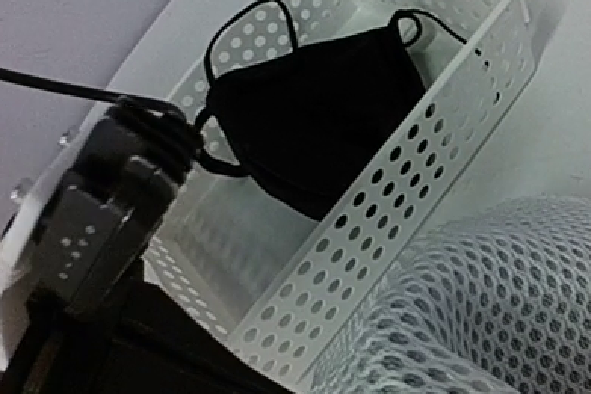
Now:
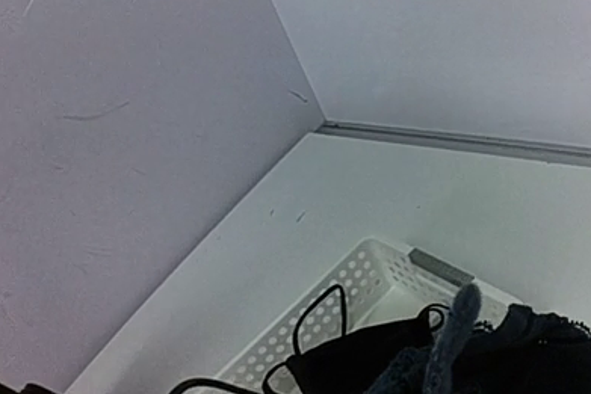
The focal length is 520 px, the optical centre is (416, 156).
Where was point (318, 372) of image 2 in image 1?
[242, 103]
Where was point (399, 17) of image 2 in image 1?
out of view
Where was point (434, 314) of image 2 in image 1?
[406, 23]
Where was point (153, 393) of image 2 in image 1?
hidden
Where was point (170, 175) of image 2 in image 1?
out of view
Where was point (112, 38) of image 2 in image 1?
out of view
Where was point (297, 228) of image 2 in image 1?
out of view
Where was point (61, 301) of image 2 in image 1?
[0, 121]
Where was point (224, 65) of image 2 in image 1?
out of view
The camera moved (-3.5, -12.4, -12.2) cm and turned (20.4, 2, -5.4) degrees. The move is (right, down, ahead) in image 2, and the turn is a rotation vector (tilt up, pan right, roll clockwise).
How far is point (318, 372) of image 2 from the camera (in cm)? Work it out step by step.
Match in image 1: (242, 103)
Lens distortion: too large to triangulate
Depth ≈ 42.1 cm
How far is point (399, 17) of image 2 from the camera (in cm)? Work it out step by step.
Match in image 1: out of view, so can't triangulate
Depth ≈ 74.1 cm
